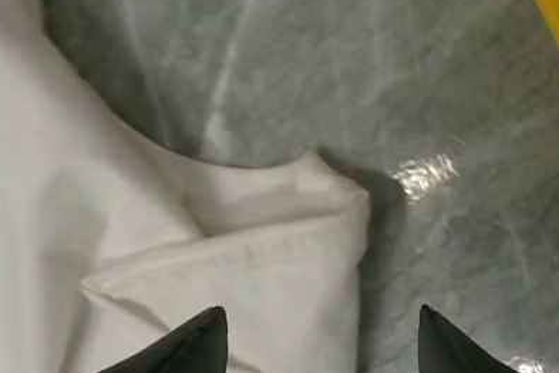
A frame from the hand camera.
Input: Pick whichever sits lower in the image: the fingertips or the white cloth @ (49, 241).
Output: The fingertips
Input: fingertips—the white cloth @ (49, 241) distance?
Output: About 20.6 centimetres
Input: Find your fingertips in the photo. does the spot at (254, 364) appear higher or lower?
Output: Lower
